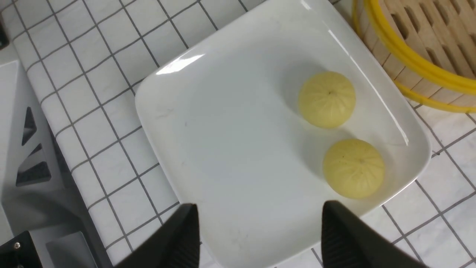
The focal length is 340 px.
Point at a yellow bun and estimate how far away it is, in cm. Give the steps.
Position in the image: (352, 163)
Edge pixels: (331, 146), (376, 190)
Size in the image = √((376 - 331)² + (190 - 146)²) = 63 px
Physical size ≈ 5.6 cm
Depth = focal length × physical size / size in the image = 340 × 5.6 / 63 = 30.2 cm
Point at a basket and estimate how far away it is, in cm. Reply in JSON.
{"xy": [417, 32], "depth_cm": 33.8}
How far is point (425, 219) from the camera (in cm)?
32.6
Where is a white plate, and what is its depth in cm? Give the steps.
Position in the image: (238, 147)
Edge pixels: (175, 192), (380, 68)
Size in the image = √((380 - 175)² + (192 - 68)²) = 240 px
Physical size ≈ 24.4 cm
Depth = focal length × physical size / size in the image = 340 × 24.4 / 240 = 34.6 cm
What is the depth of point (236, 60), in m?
0.384
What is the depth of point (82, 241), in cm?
51.1
